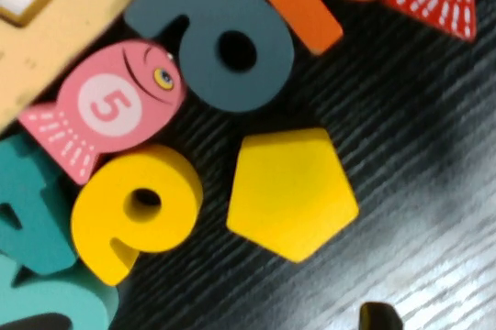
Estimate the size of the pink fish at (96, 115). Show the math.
Actual span ≈ 4.0 cm
Endpoints: (50, 155), (169, 55)
Span in pixels = √((169 − 50)² + (155 − 55)²) = 155 px
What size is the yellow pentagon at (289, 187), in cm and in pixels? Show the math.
Actual span ≈ 3.6 cm
Endpoints: (283, 132), (297, 261)
Span in pixels = √((297 − 283)² + (261 − 132)²) = 130 px
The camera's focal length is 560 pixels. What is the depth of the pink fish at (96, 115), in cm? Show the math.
Distance from the camera = focal length × actual span / span in pixels = 560 × 4.0 / 155 = 14.5 cm
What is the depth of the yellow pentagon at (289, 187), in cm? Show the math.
Distance from the camera = focal length × actual span / span in pixels = 560 × 3.6 / 130 = 15.5 cm
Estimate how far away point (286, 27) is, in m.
0.13
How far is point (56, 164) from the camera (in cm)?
15.3
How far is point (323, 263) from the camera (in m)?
0.17
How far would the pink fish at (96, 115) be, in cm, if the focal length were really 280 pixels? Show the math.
Distance from the camera = focal length × actual span / span in pixels = 280 × 4.0 / 155 = 7.2 cm
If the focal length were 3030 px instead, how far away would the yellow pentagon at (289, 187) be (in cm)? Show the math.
Distance from the camera = focal length × actual span / span in pixels = 3030 × 3.6 / 130 = 83.9 cm
